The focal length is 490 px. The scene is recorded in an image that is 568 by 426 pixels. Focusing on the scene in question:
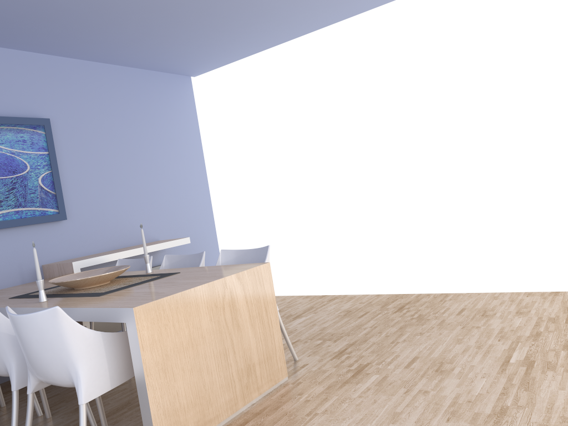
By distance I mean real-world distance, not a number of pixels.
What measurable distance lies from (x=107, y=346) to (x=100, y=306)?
0.71 feet

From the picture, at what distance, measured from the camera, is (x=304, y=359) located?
3273 mm

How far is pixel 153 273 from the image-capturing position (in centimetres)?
334

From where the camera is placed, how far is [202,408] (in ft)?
7.83

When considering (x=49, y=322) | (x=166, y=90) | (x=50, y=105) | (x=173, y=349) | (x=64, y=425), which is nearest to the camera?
(x=49, y=322)

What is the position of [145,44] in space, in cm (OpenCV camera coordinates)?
(-129, -157, 457)

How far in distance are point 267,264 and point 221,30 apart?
261 cm

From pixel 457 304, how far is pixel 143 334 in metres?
2.77

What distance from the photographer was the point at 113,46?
14.8 ft

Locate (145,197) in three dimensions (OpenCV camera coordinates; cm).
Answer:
(-146, -16, 516)

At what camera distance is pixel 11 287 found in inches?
154

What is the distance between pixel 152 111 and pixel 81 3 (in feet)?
6.11

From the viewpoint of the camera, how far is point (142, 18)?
3.97m

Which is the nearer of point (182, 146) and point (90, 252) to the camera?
point (90, 252)

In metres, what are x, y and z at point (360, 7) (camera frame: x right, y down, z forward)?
(0.70, -1.88, 4.51)

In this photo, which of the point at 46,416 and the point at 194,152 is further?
the point at 194,152

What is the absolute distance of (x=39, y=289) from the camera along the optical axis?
9.12 ft

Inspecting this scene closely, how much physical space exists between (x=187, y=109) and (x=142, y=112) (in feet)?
2.26

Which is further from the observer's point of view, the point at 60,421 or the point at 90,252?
the point at 90,252

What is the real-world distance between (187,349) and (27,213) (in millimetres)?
2482

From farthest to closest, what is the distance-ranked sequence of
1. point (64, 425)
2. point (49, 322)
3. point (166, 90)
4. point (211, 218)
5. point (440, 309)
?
point (211, 218) > point (166, 90) > point (440, 309) > point (64, 425) > point (49, 322)

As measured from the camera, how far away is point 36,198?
163 inches

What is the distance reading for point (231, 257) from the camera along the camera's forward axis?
346cm
